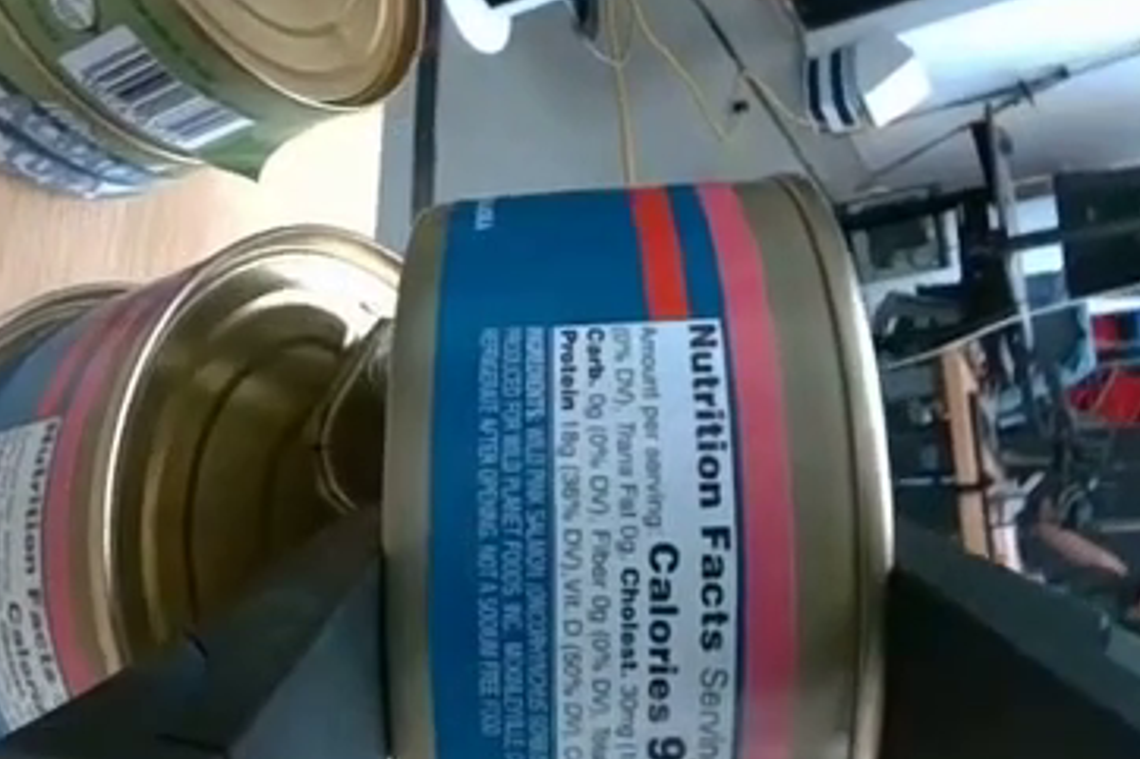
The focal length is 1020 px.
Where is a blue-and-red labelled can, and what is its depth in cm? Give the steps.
Position in the image: (631, 530)
Opposite edges: (385, 535), (889, 535)
Size in the image = 889 - 385 = 504 px
True size ≈ 4.4 cm
Distance from the camera = focal length * true size / size in the image = 1020 * 4.4 / 504 = 8.9 cm
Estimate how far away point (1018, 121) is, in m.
5.510
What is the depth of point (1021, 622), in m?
0.075
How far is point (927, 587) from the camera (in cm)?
8.2
